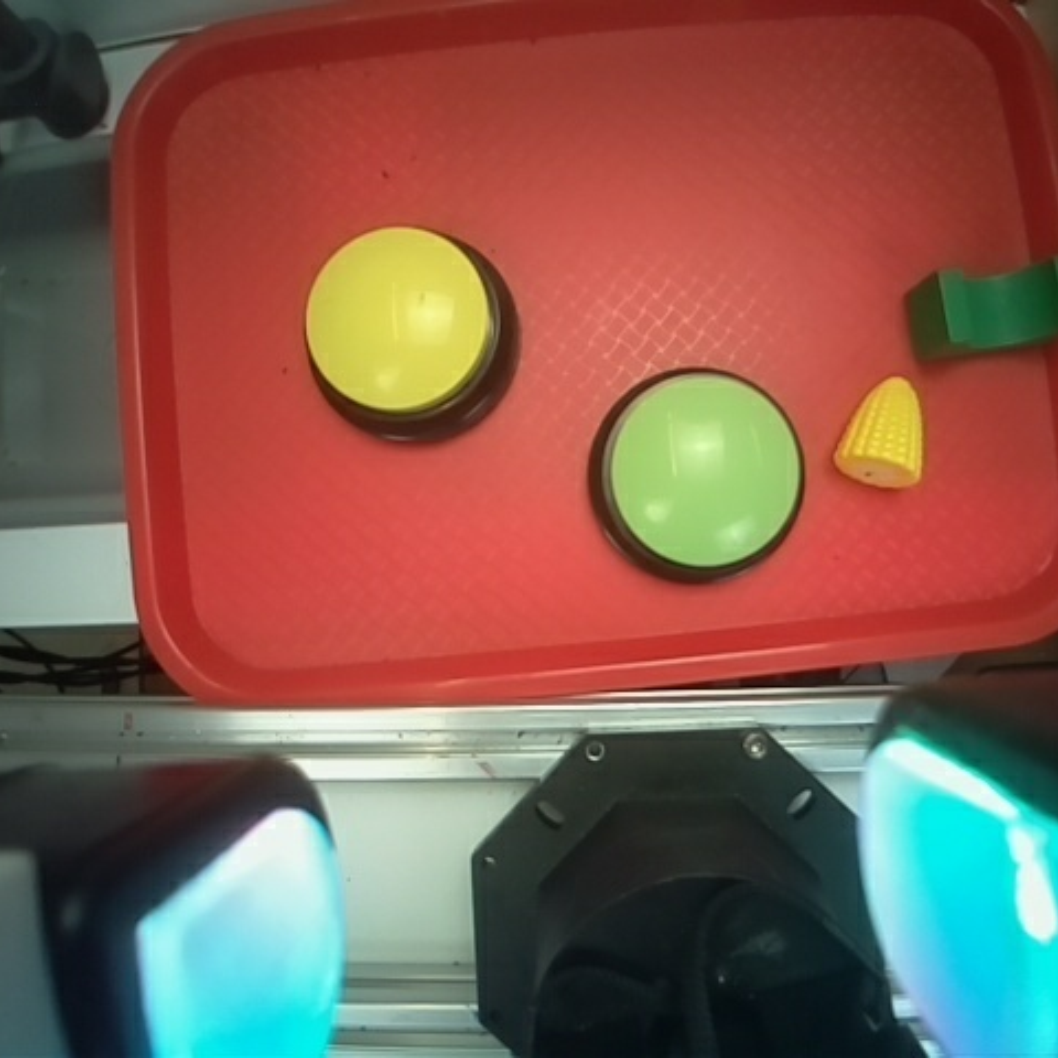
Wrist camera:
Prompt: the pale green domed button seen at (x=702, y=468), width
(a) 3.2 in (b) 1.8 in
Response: a

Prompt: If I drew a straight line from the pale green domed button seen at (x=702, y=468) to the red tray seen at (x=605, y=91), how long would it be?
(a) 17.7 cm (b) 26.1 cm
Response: a

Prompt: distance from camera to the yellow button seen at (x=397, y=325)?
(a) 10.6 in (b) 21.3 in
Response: a

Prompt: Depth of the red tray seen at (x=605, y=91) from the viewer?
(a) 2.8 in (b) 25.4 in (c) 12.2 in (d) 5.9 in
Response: c

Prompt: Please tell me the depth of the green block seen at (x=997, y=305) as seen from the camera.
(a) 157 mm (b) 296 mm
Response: b

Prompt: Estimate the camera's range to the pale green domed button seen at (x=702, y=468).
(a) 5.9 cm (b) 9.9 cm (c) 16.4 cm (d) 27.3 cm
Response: d

